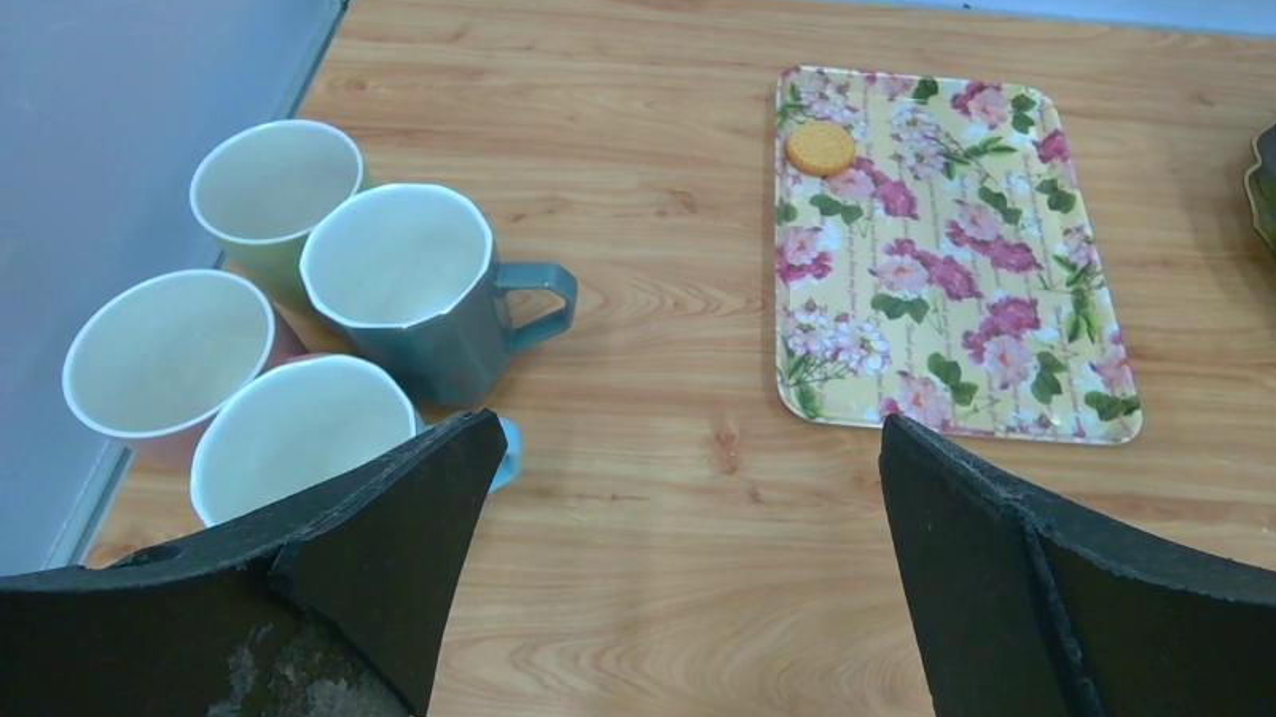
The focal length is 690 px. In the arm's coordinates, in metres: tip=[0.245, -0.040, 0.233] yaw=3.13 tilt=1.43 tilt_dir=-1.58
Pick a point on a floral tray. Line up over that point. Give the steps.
Floral tray: at (950, 329)
Where the gripper would land: (668, 616)
Error right in the picture ~ 0.172 m
Error up in the picture ~ 0.171 m
Picture right, in the arm's axes = (cos(yaw), sin(yaw)) = (cos(3.13), sin(3.13)) = (-1.000, 0.012)
Picture up, in the arm's axes = (-sin(yaw), cos(yaw)) = (-0.012, -1.000)
Move = error right * picture right + error up * picture up = 0.172 * (-1.000, 0.012) + 0.171 * (-0.012, -1.000) = (-0.174, -0.169) m
Goal = tip + move = (0.245, -0.040) + (-0.174, -0.169) = (0.071, -0.209) m
Distance to move = sqrt((-0.174)**2 + (-0.169)**2) = 0.243 m
Lined up before moving (within 0.02 m)? 0.243 >= 0.02, so no
